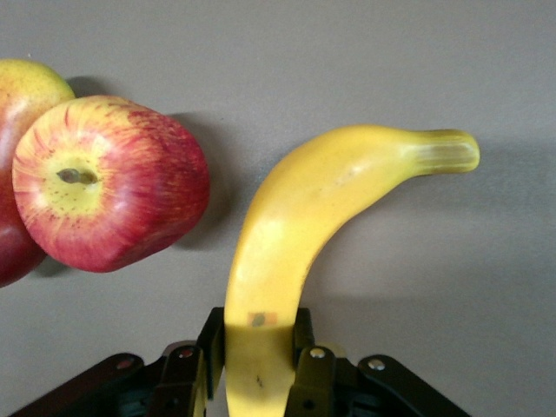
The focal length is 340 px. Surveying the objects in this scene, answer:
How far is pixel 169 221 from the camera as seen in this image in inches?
5.07

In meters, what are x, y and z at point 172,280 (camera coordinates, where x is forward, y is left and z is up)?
(0.186, 0.060, -0.038)

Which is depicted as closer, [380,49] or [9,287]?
[380,49]

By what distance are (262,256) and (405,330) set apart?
0.279ft

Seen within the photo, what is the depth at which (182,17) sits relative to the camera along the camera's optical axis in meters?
0.173

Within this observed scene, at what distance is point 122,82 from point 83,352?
0.160 metres

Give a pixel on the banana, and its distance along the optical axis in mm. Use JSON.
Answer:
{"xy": [295, 226], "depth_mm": 132}

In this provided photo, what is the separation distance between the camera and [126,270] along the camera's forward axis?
19.2cm

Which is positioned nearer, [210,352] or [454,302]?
[210,352]

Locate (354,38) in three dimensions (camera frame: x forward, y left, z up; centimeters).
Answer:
(15.8, -3.4, 8.2)

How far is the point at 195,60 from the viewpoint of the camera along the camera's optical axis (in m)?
0.173

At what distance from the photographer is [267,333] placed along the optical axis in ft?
0.446

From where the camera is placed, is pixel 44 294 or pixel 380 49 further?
pixel 44 294

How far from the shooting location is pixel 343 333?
170 millimetres

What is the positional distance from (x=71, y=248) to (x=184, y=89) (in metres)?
0.097

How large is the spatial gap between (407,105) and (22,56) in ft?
0.707

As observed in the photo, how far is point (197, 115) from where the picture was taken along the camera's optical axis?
17.6 centimetres

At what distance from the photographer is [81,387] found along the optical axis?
9.8cm
